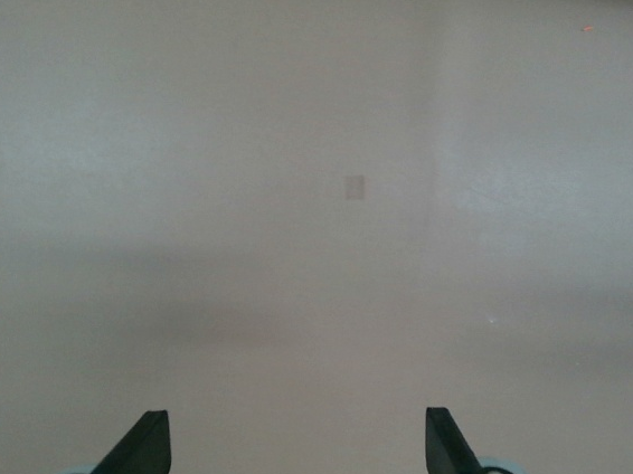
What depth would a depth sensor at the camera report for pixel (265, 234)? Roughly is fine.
55 cm.
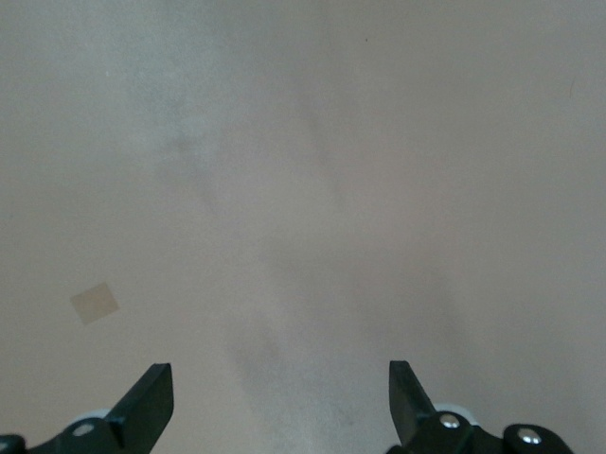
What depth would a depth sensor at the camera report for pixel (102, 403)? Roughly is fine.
28 cm.
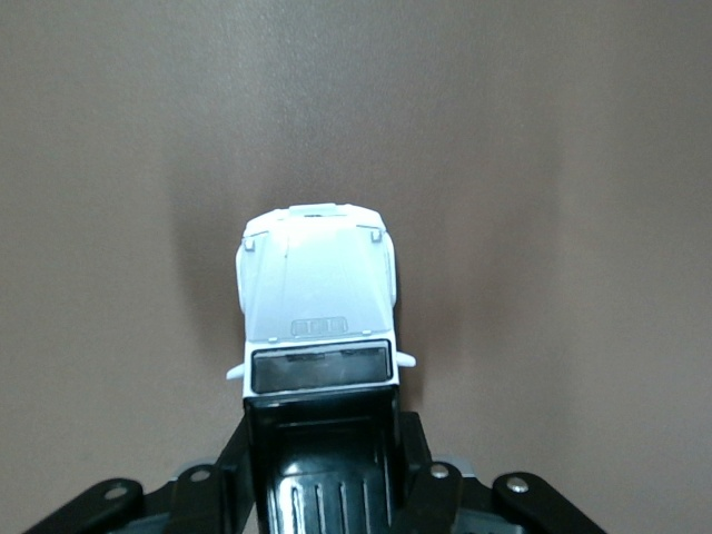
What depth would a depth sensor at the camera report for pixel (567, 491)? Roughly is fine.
18 cm.
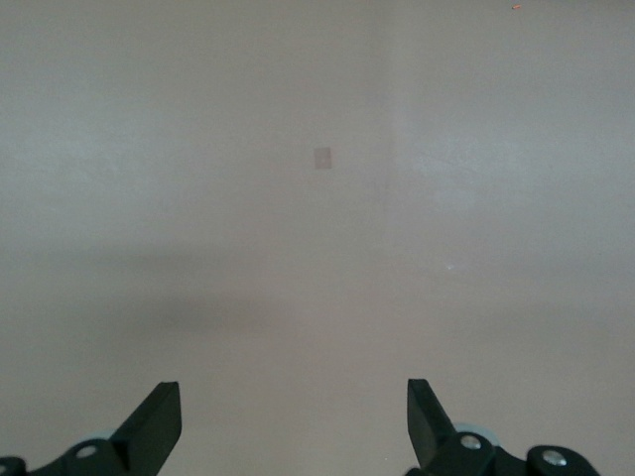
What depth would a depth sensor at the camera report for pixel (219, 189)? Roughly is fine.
55 cm.
